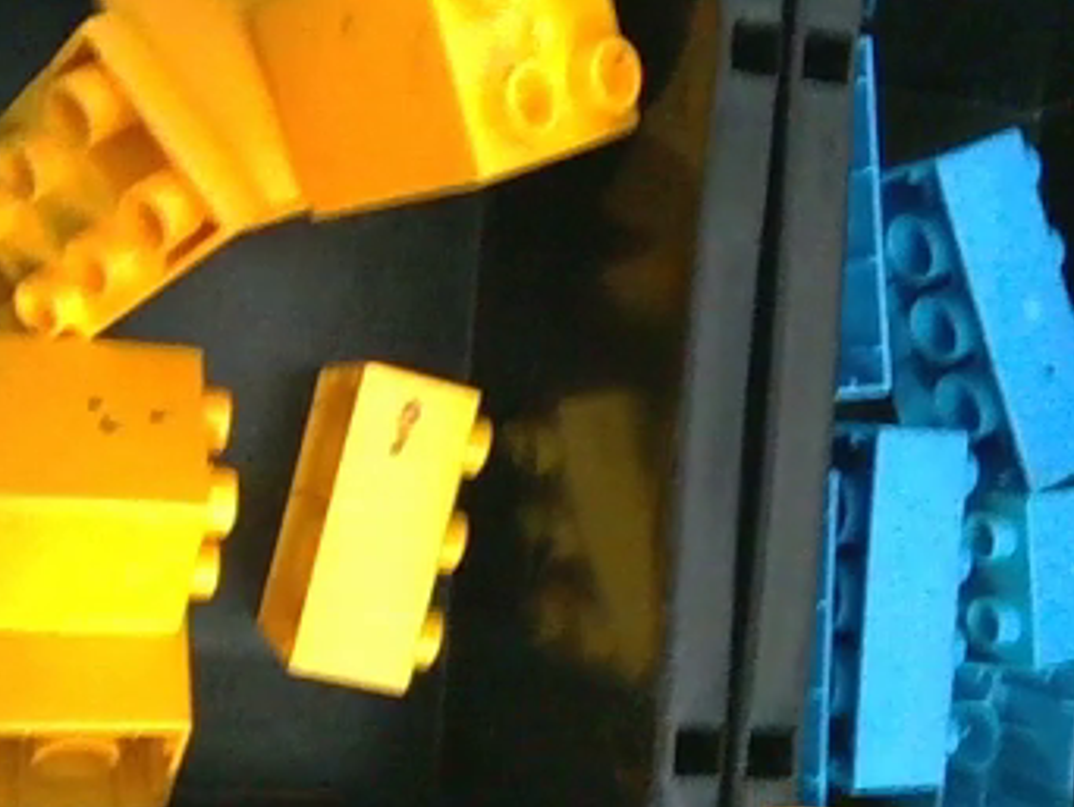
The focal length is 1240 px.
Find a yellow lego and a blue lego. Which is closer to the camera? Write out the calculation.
Yellow lego: pixel (372, 535), depth ≈ 19.1 cm
Blue lego: pixel (987, 324), depth ≈ 21.8 cm
Comparison: 19.1 < 21.8
Closer to the camera: yellow lego
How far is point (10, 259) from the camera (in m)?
0.185
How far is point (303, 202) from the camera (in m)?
0.182
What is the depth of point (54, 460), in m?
0.173
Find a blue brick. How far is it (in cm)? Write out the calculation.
Position in the image: (1041, 551)
Endpoints: (1034, 493), (1041, 666)
Size in pixels = √((1041 - 1034)² + (666 - 493)²) = 173 px
True size ≈ 3.2 cm
Distance from the camera = focal length × true size / size in pixels = 1240 × 3.2 / 173 = 22.9 cm
